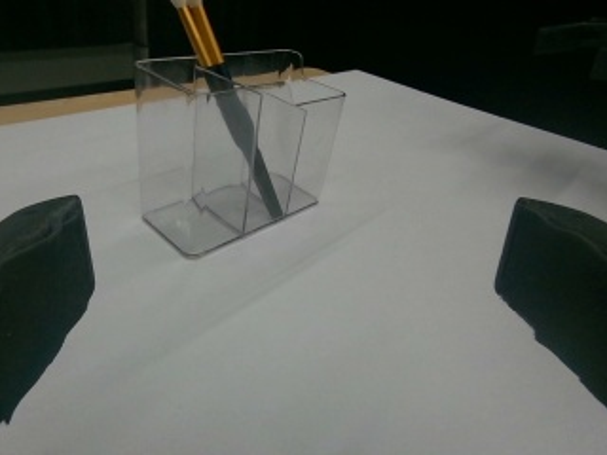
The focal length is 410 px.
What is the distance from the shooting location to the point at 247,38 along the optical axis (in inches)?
78.62

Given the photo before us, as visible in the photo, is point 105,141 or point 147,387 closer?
point 147,387

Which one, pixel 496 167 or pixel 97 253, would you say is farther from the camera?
pixel 496 167

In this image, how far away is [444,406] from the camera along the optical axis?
195 mm

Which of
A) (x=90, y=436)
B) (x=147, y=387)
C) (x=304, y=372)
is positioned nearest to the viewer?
(x=90, y=436)

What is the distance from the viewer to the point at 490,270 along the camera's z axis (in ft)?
0.968

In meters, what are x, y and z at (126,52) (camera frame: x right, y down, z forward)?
(-0.804, -0.795, 1.792)

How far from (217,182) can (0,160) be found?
200 millimetres

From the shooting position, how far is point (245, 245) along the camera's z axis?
0.268 meters

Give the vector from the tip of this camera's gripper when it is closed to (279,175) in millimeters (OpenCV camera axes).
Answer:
(-11, -29, 161)

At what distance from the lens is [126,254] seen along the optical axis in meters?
0.239

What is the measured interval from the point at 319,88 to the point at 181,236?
0.481 feet

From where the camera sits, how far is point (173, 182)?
0.753 ft

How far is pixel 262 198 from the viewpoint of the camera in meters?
0.268

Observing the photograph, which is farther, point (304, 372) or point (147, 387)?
point (304, 372)

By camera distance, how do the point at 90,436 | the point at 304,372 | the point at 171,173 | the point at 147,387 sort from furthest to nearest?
the point at 171,173 > the point at 304,372 > the point at 147,387 > the point at 90,436

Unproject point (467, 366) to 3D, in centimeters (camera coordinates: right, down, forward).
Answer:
(8.3, 7.1, 21.8)

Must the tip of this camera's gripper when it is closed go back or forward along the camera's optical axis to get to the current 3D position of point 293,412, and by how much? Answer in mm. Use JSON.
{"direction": "forward", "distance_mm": 69}

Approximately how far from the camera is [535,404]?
0.207 metres

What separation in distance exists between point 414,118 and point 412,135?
0.236 ft

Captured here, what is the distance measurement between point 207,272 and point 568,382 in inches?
7.89

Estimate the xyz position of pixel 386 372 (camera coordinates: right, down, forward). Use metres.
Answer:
(0.040, 0.071, 0.205)

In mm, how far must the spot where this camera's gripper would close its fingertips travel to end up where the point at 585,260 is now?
64

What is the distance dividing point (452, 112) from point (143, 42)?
1.666m

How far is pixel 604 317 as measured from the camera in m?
0.068

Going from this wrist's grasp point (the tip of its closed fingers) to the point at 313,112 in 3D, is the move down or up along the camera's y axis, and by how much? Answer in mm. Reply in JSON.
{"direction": "up", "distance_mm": 68}

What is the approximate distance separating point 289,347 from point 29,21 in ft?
5.895
